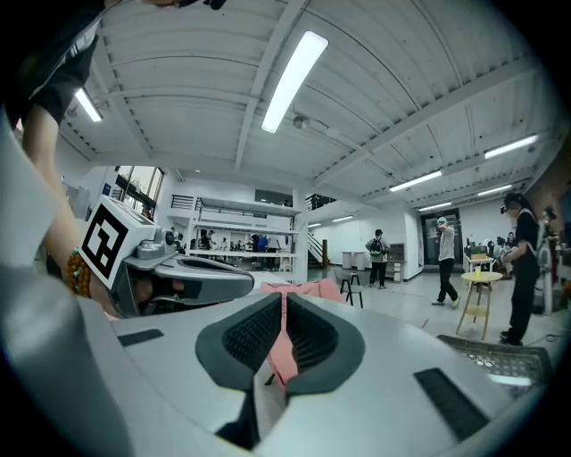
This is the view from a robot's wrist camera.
<question>Which one is closer up, the pink chair at <308, 288> or point <343, 274>?</question>
<answer>The pink chair at <308, 288>.</answer>
<question>Checking: how far is point <275, 151> from my camera right now? Roughly is fine.</question>
<answer>239 cm.</answer>
<question>How far off is point <243, 175> from whoever took this picture? Roughly is fine.</question>
<answer>275 cm.</answer>
<question>Which one is farther, camera-wise: point <352, 268> or point <222, 216>?</question>
<answer>Point <222, 216>.</answer>
<question>Does point <281, 202> lie farther from the camera than point <223, 141>? Return a boolean.</question>
<answer>True</answer>
<question>If I drew a straight line from the pink chair at <308, 288> to point <275, 151>, how long would it be? Roughly is fine.</question>
<answer>242 cm.</answer>
